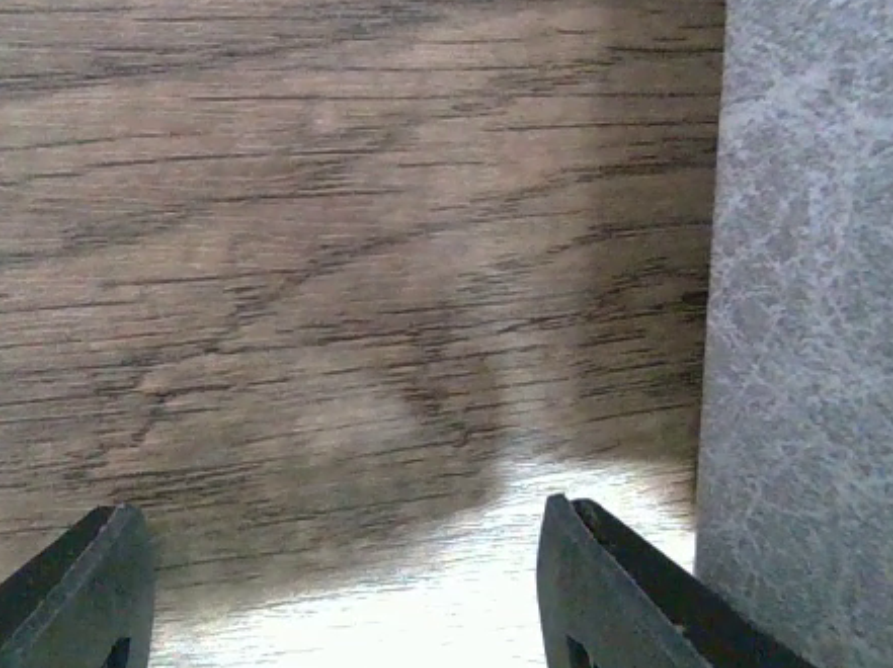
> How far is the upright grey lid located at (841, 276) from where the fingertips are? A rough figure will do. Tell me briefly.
Close to 6 centimeters.
